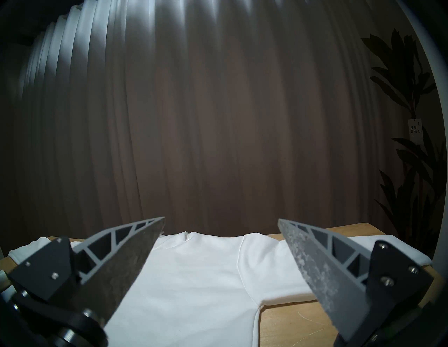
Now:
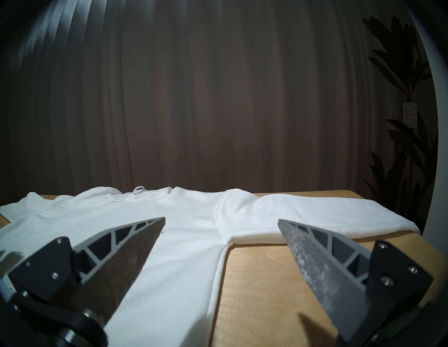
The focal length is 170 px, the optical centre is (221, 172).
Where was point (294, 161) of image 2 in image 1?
[305, 187]
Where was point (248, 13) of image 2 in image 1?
[249, 43]
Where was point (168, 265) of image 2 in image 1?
[201, 334]
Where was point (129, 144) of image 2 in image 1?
[138, 177]
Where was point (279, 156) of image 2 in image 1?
[289, 183]
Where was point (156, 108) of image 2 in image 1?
[163, 141]
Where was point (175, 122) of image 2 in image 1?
[183, 154]
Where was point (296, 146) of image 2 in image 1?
[306, 172]
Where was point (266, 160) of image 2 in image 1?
[276, 187]
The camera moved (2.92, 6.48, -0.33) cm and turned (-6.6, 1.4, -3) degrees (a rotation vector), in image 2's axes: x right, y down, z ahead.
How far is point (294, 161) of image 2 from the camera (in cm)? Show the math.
Same point in image 1: (305, 187)
Lens distortion: small
With the camera's turn undone = (305, 187) rotated by (6.6, -1.4, 3) degrees = (299, 172)
Parallax in y = 172 - 161 = 11 px
Pixels from centre = 172 - 172 = 0 px
Depth = (focal length * move down - pixels from centre * move ahead) / parallax = (170 * 6.48 - 0 * (-0.33)) / 11 = (1101.6 - 0) / 11 = 1101.6 / 11 = 100.1 cm
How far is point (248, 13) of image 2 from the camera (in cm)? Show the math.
Same point in image 1: (249, 43)
Lens distortion: too large to triangulate
Depth by eye: about 86.2 cm
